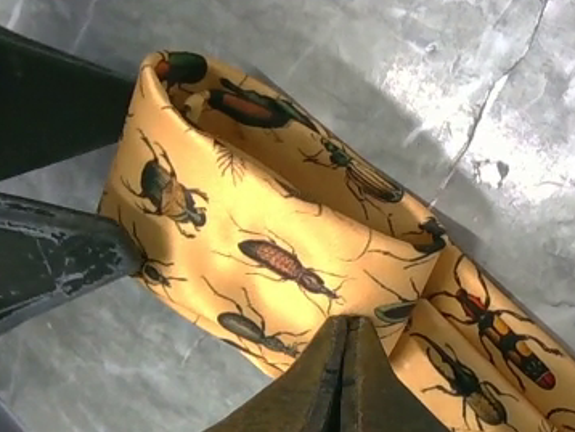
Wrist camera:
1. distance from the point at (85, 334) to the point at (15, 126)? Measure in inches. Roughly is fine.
Straight line: 4 in.
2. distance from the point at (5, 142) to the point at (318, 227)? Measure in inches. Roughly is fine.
Straight line: 5 in.
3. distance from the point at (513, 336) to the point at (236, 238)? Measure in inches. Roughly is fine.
Straight line: 3 in.
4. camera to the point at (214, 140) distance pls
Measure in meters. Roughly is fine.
It's about 0.14 m away.
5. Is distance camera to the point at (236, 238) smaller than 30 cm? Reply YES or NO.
YES
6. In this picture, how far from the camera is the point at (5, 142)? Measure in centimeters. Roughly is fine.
20 cm from the camera.
